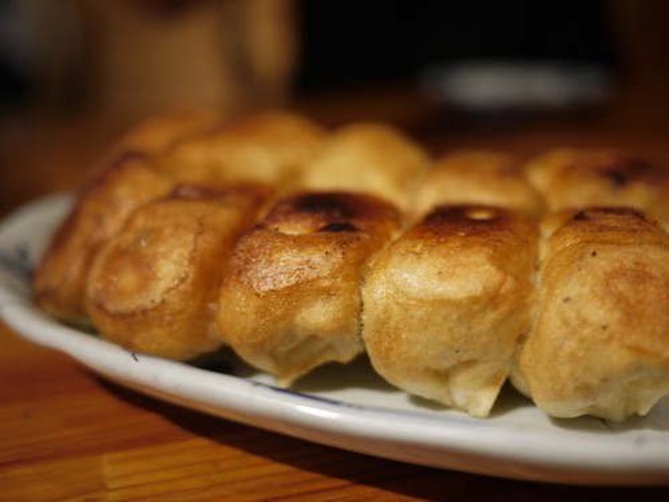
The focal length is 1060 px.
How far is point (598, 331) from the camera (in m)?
0.208
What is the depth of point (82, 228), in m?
0.271
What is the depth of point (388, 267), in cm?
22.6
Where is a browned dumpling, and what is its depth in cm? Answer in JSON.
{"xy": [451, 305], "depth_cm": 21.6}
